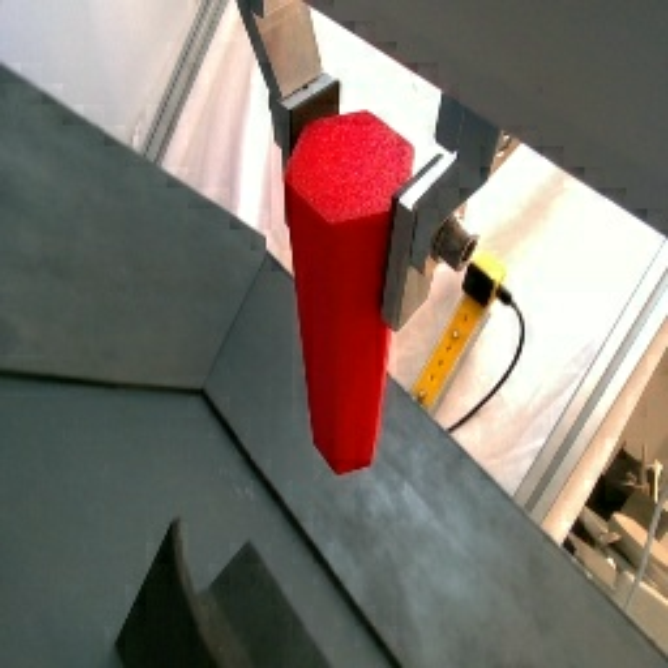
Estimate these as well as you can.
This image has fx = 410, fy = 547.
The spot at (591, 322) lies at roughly 0.549 meters from the camera.
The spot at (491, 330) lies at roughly 0.608 meters from the camera.
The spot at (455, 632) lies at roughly 0.402 meters from the camera.
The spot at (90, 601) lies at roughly 0.257 meters from the camera.
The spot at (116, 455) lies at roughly 0.364 meters from the camera.
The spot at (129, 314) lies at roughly 0.447 meters from the camera.
